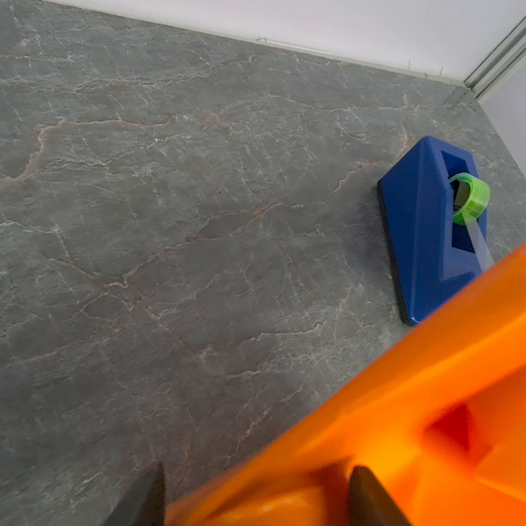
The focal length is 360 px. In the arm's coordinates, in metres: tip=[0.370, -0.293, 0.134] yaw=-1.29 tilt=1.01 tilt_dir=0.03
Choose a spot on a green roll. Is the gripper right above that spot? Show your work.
Green roll: at (470, 194)
Where the gripper would land: (244, 495)
Gap right in the picture ≈ 0.217 m
Gap up in the picture ≈ 0.203 m
Picture right, in the arm's axes = (cos(yaw), sin(yaw)) = (cos(-1.29), sin(-1.29)) = (0.277, -0.961)
Picture up, in the arm's axes = (-sin(yaw), cos(yaw)) = (0.961, 0.277)
Move = gap right × picture right + gap up × picture up = 0.217 × (0.277, -0.961) + 0.203 × (0.961, 0.277) = (0.255, -0.152) m
Goal = tip + move = (0.370, -0.293) + (0.255, -0.152) = (0.625, -0.445) m
Distance to move = √(0.255² + (-0.152)²) = 0.297 m
Lined up (within 0.02 m)? 0.297 ≥ 0.02, so no
